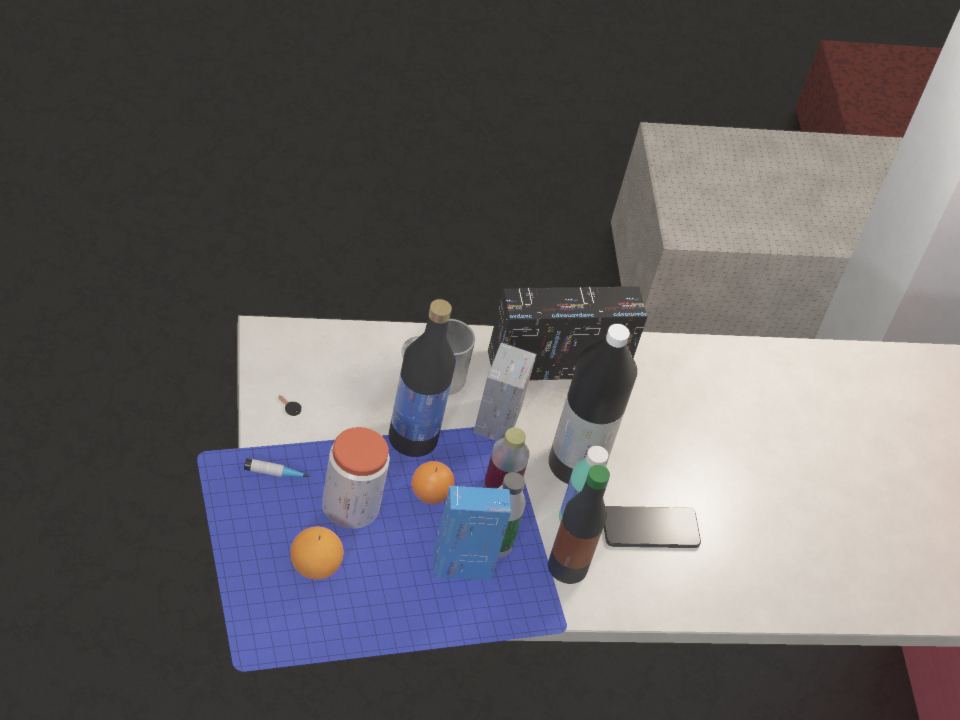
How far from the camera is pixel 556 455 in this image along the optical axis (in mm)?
2987

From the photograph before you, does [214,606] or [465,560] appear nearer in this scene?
[465,560]

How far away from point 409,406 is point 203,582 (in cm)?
98.4

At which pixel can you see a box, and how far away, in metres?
(564, 323), 3.026 metres

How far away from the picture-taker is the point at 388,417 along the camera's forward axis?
3.034 meters

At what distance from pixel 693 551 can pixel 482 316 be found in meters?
1.387

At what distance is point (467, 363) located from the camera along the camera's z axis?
119.81 inches

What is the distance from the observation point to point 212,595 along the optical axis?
3.714 m

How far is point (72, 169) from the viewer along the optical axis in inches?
171.15

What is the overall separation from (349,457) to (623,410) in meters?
0.409

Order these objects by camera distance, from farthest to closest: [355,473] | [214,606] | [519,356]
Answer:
[214,606]
[519,356]
[355,473]

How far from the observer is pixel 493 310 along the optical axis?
14.030 ft

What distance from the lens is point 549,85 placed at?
4763 millimetres

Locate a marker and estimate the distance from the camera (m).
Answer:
(271, 469), 2.919 m

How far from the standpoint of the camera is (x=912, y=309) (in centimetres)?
365.3

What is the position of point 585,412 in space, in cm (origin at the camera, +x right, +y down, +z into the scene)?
(15.2, 7.6, 287.7)

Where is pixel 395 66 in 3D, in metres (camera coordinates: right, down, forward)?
(-0.200, -0.696, 4.721)

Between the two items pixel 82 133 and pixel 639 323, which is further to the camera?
pixel 82 133

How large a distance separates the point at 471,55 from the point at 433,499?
2.098m
